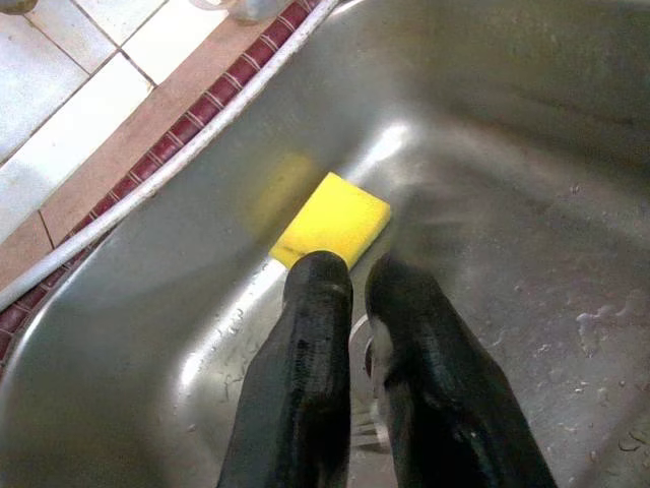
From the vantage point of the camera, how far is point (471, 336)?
0.231 ft

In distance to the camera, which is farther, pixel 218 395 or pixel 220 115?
pixel 218 395

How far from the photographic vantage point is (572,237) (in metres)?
0.298

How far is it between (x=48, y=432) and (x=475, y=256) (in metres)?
0.322

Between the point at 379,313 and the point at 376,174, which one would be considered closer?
the point at 379,313

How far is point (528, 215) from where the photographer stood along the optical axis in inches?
12.45

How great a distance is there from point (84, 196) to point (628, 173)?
38.2cm

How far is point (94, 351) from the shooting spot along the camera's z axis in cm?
29.3

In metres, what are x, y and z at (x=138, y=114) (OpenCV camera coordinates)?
(-0.149, -0.102, 0.324)

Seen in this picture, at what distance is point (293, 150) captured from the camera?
329mm

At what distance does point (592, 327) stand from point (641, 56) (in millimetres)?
169

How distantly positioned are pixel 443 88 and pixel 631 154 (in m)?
0.140

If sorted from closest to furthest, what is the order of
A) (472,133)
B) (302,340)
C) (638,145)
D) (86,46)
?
(302,340) < (638,145) < (86,46) < (472,133)

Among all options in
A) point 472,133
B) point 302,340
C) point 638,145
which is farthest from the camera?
point 472,133

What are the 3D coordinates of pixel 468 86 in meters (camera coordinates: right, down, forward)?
(0.110, -0.120, 0.313)

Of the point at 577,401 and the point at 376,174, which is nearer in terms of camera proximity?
the point at 577,401

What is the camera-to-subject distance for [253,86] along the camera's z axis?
0.912 feet

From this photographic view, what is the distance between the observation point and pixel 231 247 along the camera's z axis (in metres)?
0.341

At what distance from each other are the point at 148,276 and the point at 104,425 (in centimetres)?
11.0

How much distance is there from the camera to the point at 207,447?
336mm

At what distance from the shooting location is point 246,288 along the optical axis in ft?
1.218

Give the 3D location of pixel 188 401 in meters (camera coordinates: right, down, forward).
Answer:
(-0.120, 0.138, 0.352)

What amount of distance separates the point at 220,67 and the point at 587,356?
1.085 ft
